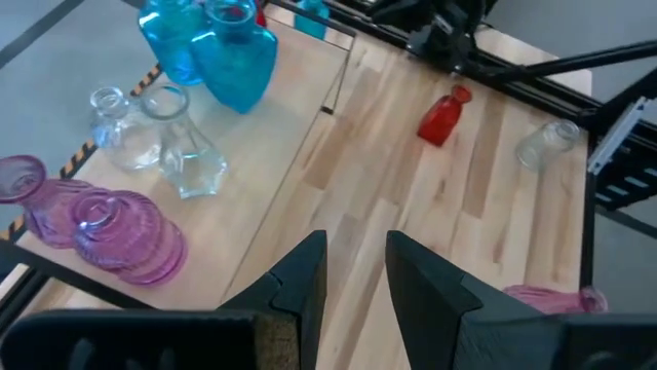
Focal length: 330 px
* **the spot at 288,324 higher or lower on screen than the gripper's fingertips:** lower
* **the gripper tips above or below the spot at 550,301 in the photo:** above
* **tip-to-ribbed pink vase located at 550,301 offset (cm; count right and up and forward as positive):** [+28, -23, +26]
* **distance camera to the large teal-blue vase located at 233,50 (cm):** 33
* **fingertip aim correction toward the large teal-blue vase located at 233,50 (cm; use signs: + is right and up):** [-11, +7]
